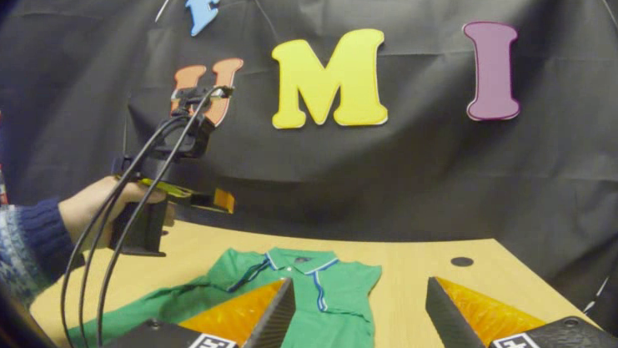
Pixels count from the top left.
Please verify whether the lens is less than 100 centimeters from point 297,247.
Yes.
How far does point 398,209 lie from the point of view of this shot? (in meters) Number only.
0.69
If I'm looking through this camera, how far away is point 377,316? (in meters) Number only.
0.37
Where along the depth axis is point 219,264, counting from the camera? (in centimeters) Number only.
55
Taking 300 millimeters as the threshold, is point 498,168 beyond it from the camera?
Yes.
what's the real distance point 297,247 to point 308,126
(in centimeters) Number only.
37
